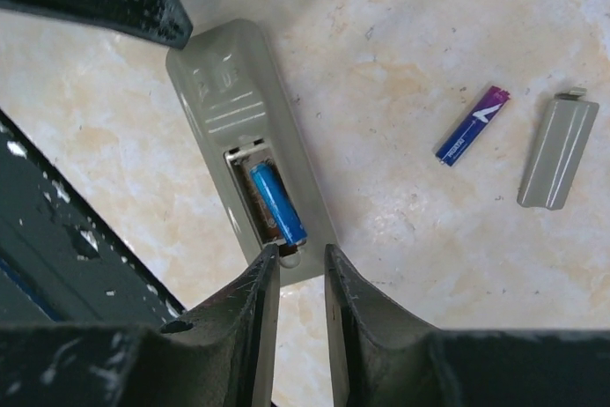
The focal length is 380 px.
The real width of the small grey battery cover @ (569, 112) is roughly 2.3 cm.
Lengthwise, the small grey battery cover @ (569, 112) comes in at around 6.1 cm.
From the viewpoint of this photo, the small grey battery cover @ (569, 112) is 18.1 cm away.
